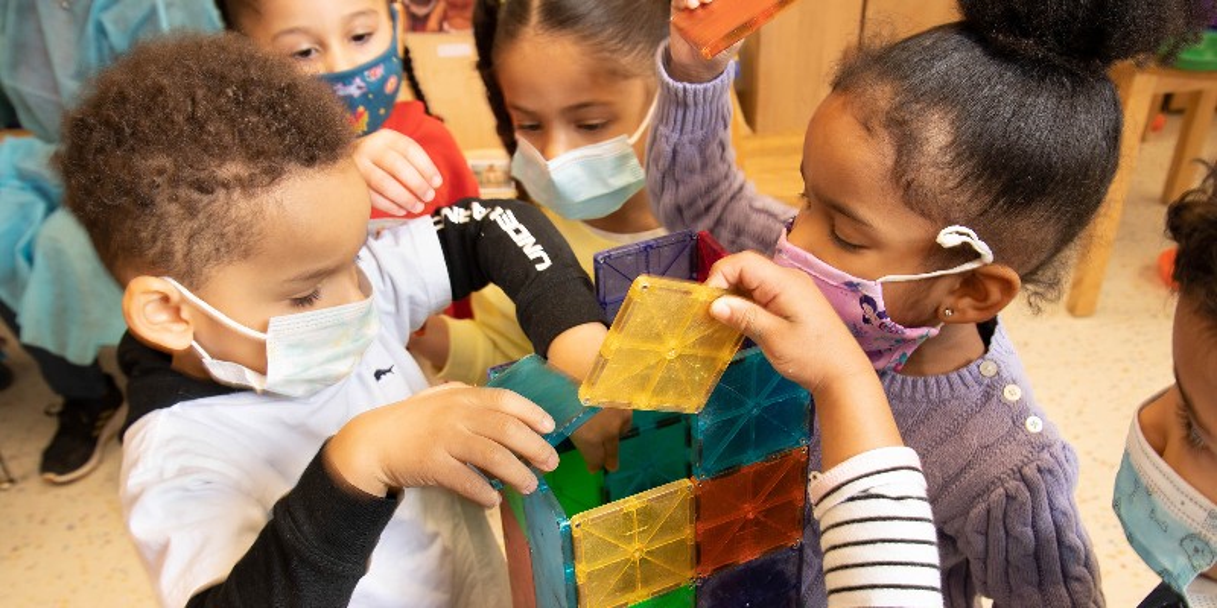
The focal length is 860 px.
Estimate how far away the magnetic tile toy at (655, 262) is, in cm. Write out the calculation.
Edge pixels: (595, 292), (696, 243)
Real size: about 12.0 cm
Apparent size = sqrt((696 - 595)^2 + (292 - 243)^2) = 112 px
Distance from the camera = focal length * real size / apparent size = 860 * 12.0 / 112 = 92.1 cm
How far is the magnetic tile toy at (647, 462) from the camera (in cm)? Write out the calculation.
Edge pixels: (638, 411), (638, 493)
Real size: about 8.9 cm
Apparent size = 493 - 411 = 82 px
Distance from the camera = focal length * real size / apparent size = 860 * 8.9 / 82 = 93.3 cm
